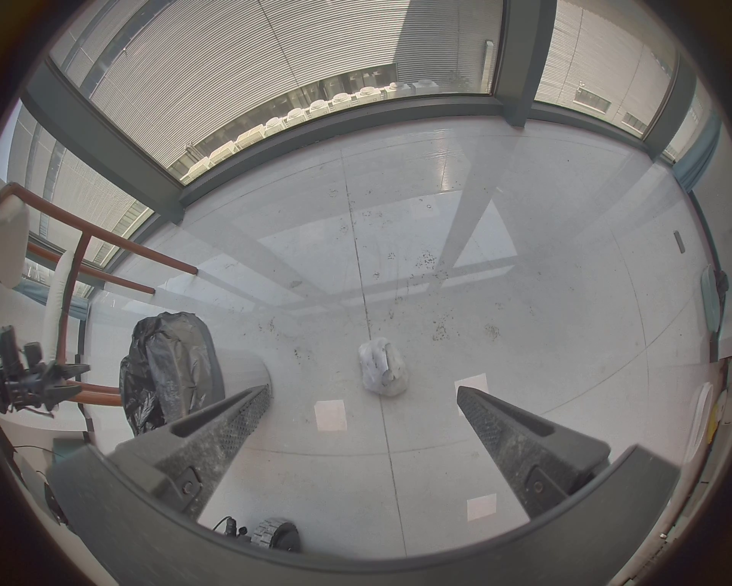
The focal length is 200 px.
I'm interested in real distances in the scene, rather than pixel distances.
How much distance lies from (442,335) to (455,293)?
0.087 meters

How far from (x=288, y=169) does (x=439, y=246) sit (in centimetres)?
55.1

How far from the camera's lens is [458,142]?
46.5cm

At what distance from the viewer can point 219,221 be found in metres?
0.589

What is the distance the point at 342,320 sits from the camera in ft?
1.338

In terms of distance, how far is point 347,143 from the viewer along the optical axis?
1.797 feet

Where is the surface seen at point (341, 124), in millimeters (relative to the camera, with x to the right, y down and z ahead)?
(-73, -567, 530)

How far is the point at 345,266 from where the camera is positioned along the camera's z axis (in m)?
0.436

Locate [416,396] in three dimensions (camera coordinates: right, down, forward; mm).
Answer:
(100, 191, 341)

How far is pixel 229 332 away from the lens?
0.463m

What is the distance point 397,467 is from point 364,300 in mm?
352

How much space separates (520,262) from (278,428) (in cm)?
65.9

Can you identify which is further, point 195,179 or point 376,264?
point 195,179

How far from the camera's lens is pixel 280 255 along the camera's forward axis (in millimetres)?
484

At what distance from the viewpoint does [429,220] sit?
42.1cm

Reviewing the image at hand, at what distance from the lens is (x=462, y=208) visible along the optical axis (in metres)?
0.411

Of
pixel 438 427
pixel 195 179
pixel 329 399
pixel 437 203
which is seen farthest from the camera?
pixel 195 179

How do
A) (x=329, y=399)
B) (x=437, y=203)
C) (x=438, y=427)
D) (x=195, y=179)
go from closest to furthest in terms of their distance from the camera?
1. (x=438, y=427)
2. (x=329, y=399)
3. (x=437, y=203)
4. (x=195, y=179)

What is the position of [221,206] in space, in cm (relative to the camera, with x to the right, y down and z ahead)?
(-53.6, -33.4, 61.1)

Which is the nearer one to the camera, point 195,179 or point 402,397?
point 402,397

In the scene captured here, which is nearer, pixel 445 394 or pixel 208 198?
pixel 445 394

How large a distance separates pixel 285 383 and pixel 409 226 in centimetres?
45.3

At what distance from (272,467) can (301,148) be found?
96.5 centimetres
